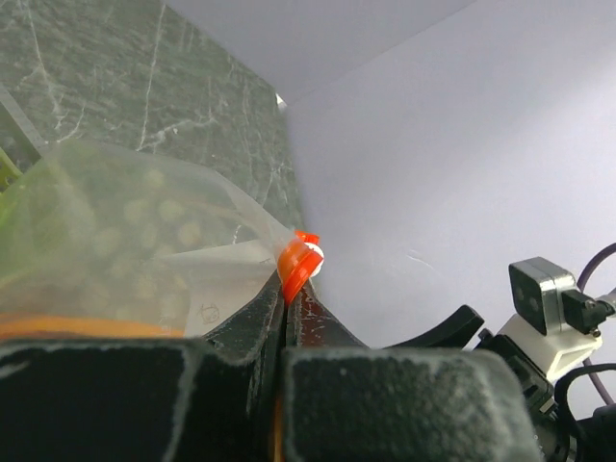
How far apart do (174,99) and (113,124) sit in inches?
5.54

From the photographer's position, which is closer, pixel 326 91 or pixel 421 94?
pixel 421 94

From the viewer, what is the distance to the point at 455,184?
2.364 ft

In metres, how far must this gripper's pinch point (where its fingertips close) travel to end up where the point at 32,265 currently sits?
0.291

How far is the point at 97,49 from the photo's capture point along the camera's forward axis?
18.71 inches

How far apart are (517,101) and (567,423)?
1.974 feet

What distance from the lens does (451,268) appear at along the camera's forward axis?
0.705 meters

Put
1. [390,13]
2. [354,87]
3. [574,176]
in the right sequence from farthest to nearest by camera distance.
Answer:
[354,87] > [390,13] > [574,176]

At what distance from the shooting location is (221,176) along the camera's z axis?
58.6 cm

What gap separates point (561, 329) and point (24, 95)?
1.666 feet

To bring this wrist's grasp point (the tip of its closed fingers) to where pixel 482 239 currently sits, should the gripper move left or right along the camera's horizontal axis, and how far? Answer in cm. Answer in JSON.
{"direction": "right", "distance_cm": 31.9}

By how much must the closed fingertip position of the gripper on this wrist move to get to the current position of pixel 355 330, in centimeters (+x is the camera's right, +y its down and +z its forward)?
(10.0, 18.3, 63.4)

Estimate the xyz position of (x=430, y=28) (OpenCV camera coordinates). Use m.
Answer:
(0.260, -0.432, 0.786)

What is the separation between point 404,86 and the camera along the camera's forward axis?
2.622 feet

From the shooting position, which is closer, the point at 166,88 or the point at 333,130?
the point at 166,88

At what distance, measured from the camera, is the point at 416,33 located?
79.6 cm

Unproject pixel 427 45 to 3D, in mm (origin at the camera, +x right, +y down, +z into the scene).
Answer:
(253, -393, 784)

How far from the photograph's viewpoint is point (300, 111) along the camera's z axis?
930 millimetres

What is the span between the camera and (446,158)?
736 mm

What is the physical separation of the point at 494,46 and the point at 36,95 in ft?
2.466

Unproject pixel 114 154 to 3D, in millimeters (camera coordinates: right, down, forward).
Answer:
(-224, -92, 435)

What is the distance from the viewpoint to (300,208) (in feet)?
2.717

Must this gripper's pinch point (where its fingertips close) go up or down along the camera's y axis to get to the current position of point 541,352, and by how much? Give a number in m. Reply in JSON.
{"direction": "down", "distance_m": 0.057}

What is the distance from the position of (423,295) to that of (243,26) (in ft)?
2.036

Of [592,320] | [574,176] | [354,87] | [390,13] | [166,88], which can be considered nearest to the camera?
[592,320]

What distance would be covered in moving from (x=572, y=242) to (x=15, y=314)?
74.9 cm
